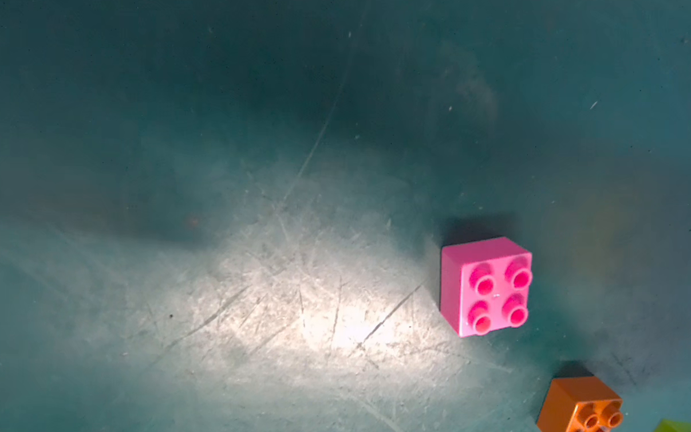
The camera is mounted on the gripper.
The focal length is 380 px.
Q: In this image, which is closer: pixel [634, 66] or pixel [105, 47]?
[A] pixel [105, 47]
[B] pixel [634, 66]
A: A
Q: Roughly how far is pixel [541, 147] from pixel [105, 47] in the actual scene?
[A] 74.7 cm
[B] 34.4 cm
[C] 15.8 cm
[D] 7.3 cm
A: C
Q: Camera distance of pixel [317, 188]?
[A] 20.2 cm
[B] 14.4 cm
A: B
